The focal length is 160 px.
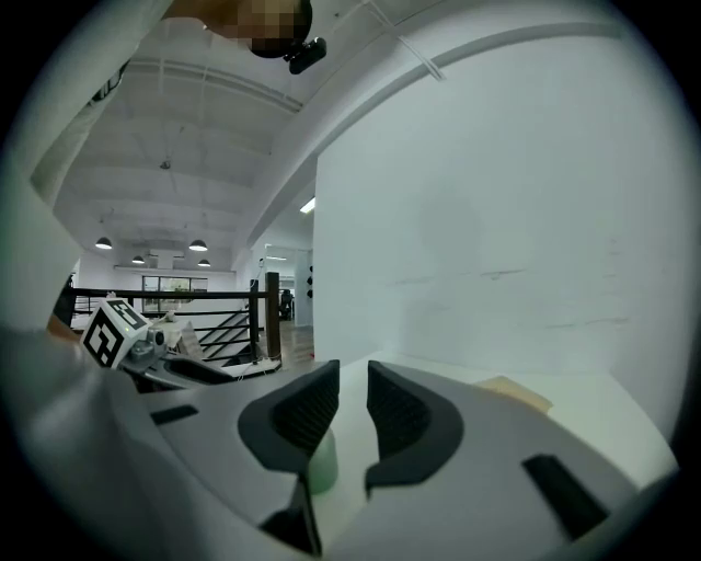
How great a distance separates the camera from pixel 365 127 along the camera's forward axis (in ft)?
2.668

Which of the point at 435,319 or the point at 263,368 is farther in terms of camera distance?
the point at 263,368

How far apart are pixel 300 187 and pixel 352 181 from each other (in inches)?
43.88

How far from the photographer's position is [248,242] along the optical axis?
11.617 feet

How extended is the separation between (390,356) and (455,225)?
1.742 ft

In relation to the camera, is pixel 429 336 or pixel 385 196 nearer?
pixel 429 336

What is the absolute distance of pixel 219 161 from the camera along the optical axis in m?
2.332

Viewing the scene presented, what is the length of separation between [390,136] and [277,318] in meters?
2.228

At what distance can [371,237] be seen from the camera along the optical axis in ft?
2.494

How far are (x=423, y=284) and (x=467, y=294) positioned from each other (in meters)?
0.156

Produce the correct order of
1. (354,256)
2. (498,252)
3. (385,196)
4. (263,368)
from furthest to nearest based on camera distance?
(263,368)
(354,256)
(385,196)
(498,252)

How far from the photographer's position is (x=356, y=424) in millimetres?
263

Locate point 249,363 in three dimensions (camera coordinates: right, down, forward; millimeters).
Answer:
(-1398, 1100, 1851)

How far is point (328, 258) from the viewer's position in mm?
1013

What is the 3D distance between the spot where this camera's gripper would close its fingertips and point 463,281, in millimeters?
511

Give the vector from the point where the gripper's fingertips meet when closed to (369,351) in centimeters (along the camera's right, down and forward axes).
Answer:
(8.0, 27.8, 63.2)

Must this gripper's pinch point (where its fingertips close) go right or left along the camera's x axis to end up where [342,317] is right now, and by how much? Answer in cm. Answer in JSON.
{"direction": "left", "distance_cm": 5.8}

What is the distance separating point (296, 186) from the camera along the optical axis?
65.69 inches

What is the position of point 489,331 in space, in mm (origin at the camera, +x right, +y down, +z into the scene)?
(404, 152, 403)

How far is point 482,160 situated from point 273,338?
8.287 ft

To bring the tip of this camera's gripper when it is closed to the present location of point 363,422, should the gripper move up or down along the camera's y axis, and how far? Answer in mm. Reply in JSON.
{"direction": "down", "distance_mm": 228}

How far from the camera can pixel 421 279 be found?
1.900 ft

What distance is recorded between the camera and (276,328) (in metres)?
2.058

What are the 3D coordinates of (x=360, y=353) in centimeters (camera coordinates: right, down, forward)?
(3.3, 36.0, 77.8)

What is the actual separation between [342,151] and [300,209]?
3.154 m

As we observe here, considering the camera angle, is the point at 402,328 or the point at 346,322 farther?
the point at 346,322

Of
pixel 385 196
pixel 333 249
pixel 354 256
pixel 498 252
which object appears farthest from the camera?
pixel 333 249
